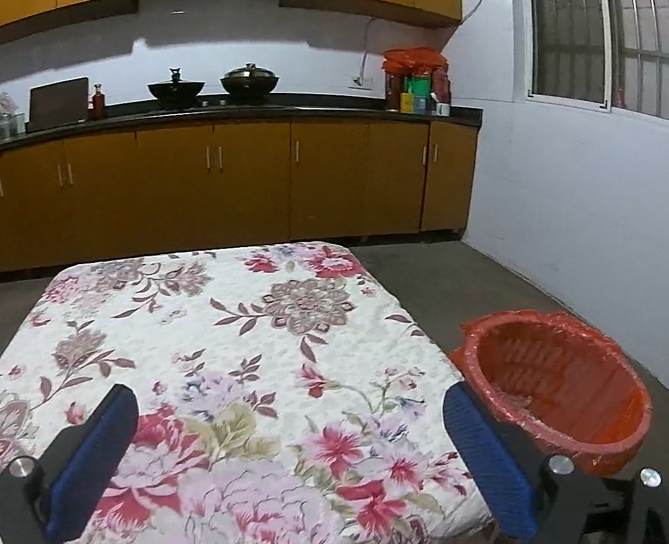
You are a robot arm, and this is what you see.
**Question:** Along the viewing direction, how far away is the floral tablecloth seen at 233,327? Answer in centimeters. Leave out the unit.
**Answer:** 44.9

**Question:** What's the as-the-crow-flies distance from point 229,207 to the dark counter seen at 233,110? Answer in centimeters. Leave out the unit.
**Answer:** 48.6

**Question:** If you stretched a string from the basket seen at 560,374 straight to the floral tablecloth seen at 233,327, how long would it be? Answer in centimeters. Leave out the unit.
**Answer:** 50.2

**Question:** I want to know how far the dark counter seen at 233,110 is from the camera. Answer in centimeters. Leave out the unit.
**Answer:** 160.5

**Question:** Is distance camera to the basket seen at 560,374 smaller than 120 cm? True or false?
**Answer:** true

